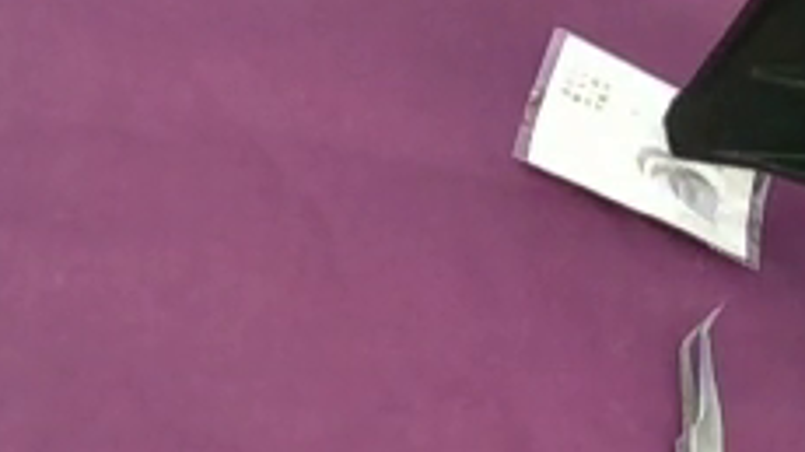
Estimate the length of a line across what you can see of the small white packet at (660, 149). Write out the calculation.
Physical span ≈ 6.9 cm
Endpoints: (535, 91), (763, 198)
Span in pixels = √((763 − 535)² + (198 − 91)²) = 252 px
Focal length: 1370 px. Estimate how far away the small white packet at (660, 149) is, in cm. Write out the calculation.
Distance from the camera = focal length × physical span ÷ span in pixels = 1370 × 6.9 ÷ 252 = 37.5 cm
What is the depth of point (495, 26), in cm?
37.5
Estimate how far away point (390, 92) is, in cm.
34.8
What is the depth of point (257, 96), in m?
0.332
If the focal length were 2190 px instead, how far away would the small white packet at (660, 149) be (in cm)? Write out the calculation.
Distance from the camera = focal length × physical span ÷ span in pixels = 2190 × 6.9 ÷ 252 = 60.0 cm
